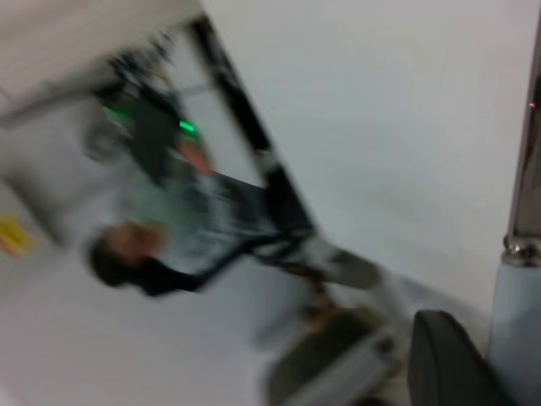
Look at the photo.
viewer distance to the spot at (138, 343) (m):
2.513
real distance the spot at (138, 343) to the spot at (420, 73) (m):
2.355
depth at the spot at (495, 145) (m):
0.389
nearer of the spot at (420, 73) and the spot at (221, 291):
spot at (420, 73)
closest between the spot at (416, 346) and the spot at (105, 132):
spot at (416, 346)
the spot at (516, 360) z-depth (m):
0.112
the spot at (105, 132) → the spot at (221, 291) length (m):
0.977
